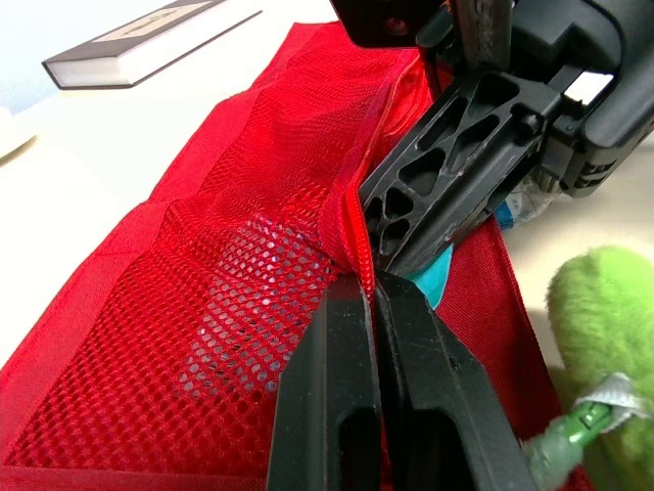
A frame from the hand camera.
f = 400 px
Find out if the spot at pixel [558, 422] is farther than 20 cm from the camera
No
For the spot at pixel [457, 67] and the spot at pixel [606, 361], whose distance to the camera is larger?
spot at pixel [457, 67]
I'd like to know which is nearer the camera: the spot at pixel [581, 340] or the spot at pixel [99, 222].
spot at pixel [581, 340]
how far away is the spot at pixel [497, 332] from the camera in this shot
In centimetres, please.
11.6
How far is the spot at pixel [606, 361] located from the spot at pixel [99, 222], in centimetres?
24.3
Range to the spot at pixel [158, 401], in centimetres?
10.8
